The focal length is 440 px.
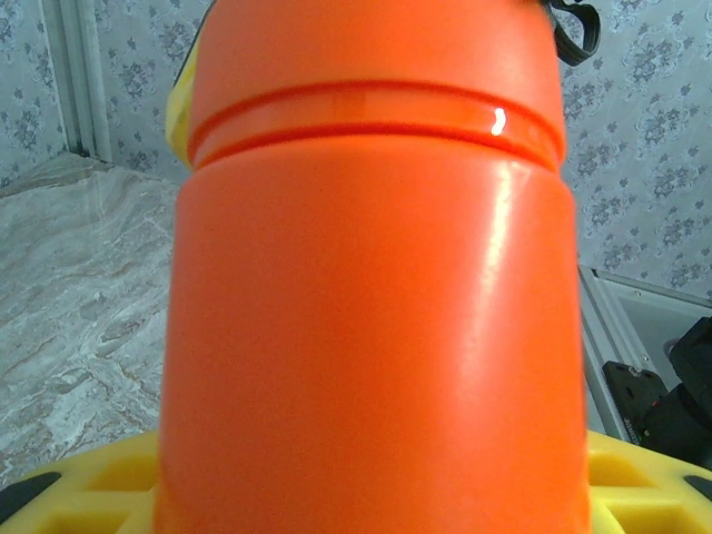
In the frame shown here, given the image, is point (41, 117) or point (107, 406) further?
point (41, 117)

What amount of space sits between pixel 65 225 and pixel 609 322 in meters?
0.686

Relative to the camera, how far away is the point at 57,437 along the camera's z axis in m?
0.309

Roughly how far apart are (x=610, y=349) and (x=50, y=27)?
2.648 ft

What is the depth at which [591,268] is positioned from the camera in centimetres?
69.3

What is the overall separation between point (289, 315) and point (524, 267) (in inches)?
1.11

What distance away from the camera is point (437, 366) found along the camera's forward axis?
4.7cm

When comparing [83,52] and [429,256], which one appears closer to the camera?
[429,256]

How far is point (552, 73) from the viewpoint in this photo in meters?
0.060

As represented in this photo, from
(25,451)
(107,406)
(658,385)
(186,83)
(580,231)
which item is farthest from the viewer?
(580,231)

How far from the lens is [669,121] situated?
1.810 ft

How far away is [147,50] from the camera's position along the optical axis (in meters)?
0.574

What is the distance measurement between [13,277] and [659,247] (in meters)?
0.821

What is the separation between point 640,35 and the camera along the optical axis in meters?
0.502

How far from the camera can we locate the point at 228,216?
0.052 metres

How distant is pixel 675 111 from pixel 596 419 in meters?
0.397

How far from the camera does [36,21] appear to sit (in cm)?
52.3

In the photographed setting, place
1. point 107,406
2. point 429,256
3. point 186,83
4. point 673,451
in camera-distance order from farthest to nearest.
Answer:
point 673,451
point 107,406
point 186,83
point 429,256

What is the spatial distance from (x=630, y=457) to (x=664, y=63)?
617 millimetres

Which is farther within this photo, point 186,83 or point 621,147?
point 621,147

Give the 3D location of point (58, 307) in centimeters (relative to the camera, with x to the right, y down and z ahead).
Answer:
(-27.7, 3.6, 39.5)

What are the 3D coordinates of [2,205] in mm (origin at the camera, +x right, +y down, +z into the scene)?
(-400, -70, 481)

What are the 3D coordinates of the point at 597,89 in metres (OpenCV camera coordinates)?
(0.296, -0.223, 0.542)
